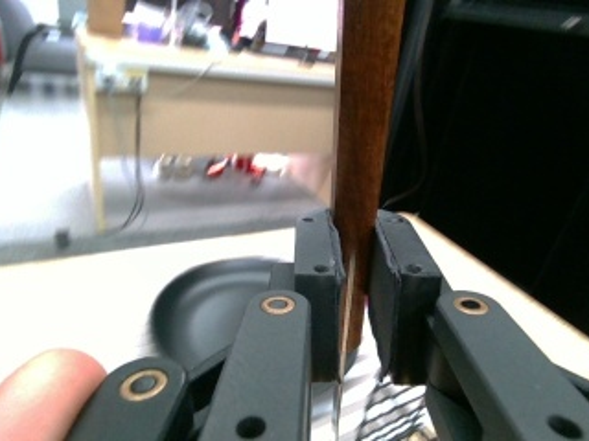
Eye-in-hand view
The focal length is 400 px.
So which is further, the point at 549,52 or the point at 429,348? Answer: The point at 549,52.
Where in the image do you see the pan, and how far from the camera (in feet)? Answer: 201,307, 1.4 ft
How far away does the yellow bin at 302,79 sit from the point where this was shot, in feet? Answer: Not in view.
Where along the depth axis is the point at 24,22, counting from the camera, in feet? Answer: About 7.9 ft.
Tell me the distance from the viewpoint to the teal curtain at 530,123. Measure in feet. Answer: Not visible.
